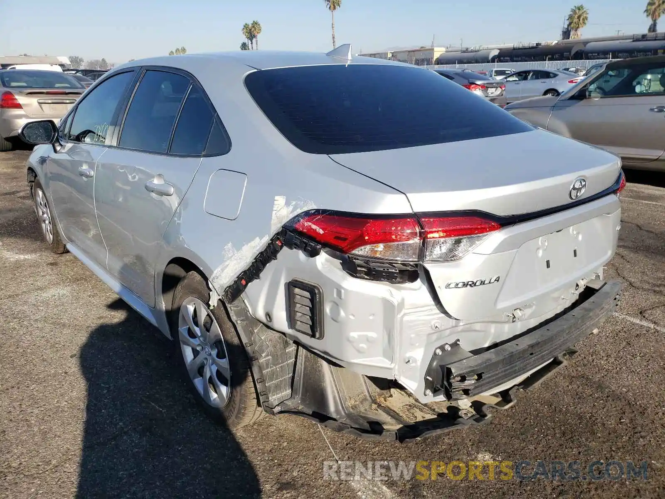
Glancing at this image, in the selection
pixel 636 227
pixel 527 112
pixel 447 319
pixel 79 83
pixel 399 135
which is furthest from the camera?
pixel 79 83

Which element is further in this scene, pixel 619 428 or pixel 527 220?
pixel 619 428

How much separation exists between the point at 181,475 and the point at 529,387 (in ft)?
5.30

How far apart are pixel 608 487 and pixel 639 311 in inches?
76.9

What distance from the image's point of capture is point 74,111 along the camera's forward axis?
4.34 metres

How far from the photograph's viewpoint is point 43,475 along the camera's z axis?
2471mm

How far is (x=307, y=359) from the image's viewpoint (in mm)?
2307

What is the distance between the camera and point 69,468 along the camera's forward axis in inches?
98.9

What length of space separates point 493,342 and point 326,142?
1060 mm

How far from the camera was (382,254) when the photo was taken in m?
1.92

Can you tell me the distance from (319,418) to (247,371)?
1.30 feet

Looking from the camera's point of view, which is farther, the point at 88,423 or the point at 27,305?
the point at 27,305

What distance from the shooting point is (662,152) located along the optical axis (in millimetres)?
7203

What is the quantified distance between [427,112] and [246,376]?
1549 millimetres

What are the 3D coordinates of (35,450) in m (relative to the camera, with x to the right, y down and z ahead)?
(-1.41, 0.96, 2.63)

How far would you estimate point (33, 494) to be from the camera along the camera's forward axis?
2363mm

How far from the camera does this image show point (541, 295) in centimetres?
229

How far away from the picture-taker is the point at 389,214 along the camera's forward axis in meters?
1.90

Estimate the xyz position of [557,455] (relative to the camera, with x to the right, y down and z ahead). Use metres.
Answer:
(1.03, 0.95, 2.55)

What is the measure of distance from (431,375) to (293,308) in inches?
22.5

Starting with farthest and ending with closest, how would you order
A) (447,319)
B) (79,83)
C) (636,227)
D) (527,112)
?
(79,83) > (527,112) > (636,227) > (447,319)

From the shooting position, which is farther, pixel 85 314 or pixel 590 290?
pixel 85 314

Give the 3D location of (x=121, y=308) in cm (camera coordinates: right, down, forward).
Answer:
(-158, 44, 416)
